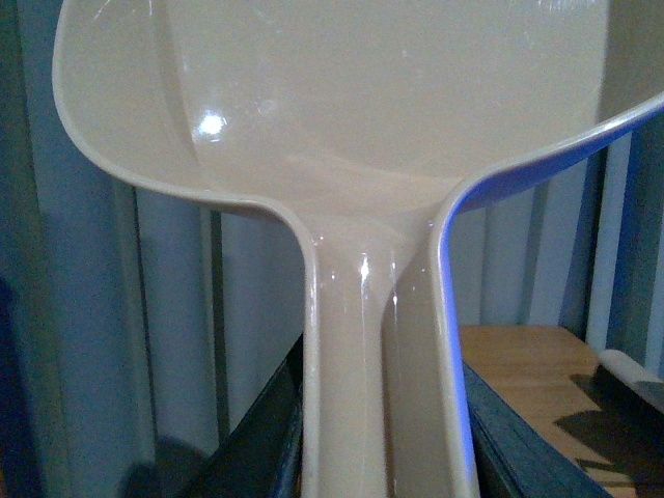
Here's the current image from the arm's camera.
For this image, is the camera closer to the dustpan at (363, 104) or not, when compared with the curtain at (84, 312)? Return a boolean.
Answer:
True
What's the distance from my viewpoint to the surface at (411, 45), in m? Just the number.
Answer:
0.174
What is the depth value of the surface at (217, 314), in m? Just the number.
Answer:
0.718
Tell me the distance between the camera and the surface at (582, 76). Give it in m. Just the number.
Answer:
0.155
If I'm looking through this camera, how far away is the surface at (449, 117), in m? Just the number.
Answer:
0.167
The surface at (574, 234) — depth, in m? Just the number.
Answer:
0.737
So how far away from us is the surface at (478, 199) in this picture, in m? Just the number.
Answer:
0.092
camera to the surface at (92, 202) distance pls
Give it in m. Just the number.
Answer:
0.650
